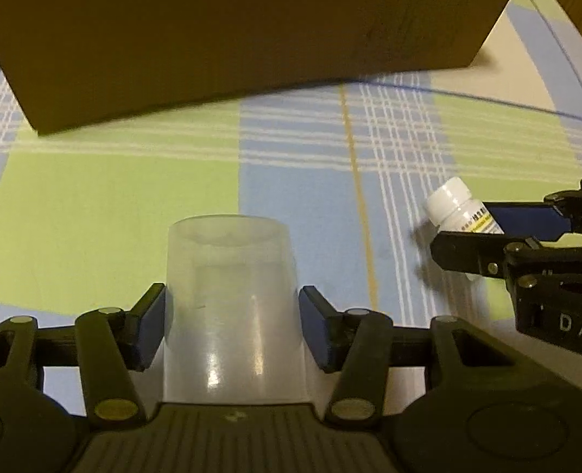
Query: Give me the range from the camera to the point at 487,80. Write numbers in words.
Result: Thirty centimetres
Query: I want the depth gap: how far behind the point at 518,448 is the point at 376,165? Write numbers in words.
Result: Twenty centimetres
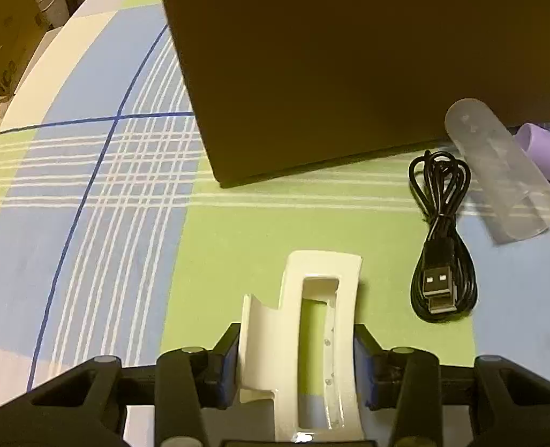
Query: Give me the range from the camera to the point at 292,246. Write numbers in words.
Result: Twenty centimetres
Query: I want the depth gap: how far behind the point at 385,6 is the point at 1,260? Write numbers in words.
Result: Seven centimetres
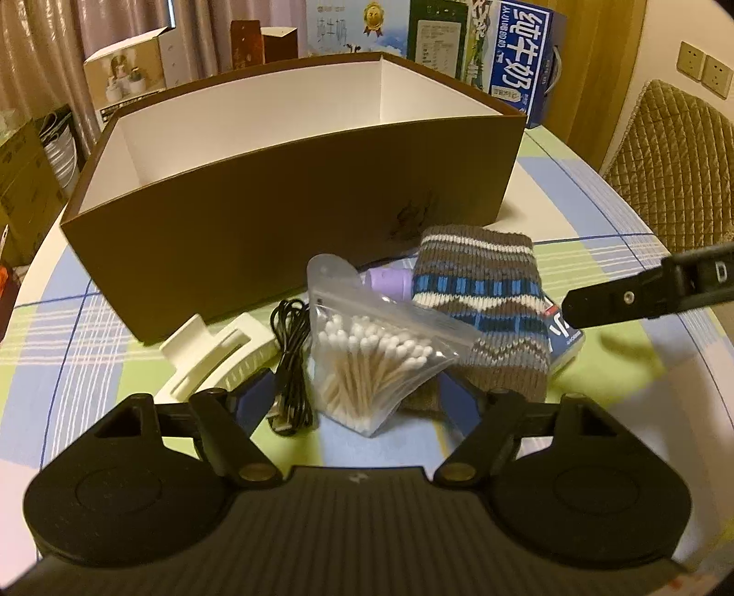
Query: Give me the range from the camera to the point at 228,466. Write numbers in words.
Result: Six centimetres
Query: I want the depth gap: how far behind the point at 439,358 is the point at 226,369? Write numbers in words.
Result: Five centimetres
